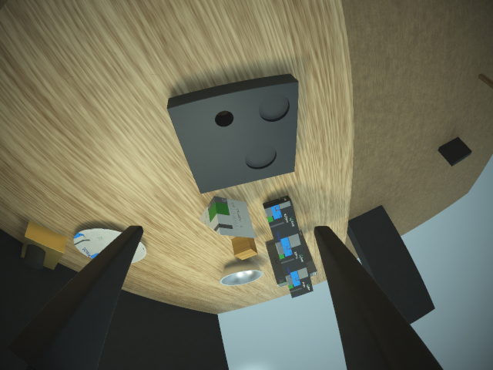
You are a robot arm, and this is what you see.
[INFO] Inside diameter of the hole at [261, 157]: 0.040 m
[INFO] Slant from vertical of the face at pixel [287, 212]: 55 degrees
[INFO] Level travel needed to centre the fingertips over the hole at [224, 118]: 0.038 m
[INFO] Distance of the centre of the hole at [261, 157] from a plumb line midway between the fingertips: 0.112 m
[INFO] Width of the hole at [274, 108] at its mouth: 0.034 m
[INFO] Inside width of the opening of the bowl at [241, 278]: 0.108 m
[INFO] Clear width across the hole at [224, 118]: 0.019 m
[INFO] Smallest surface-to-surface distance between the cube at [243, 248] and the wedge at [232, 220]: 0.059 m
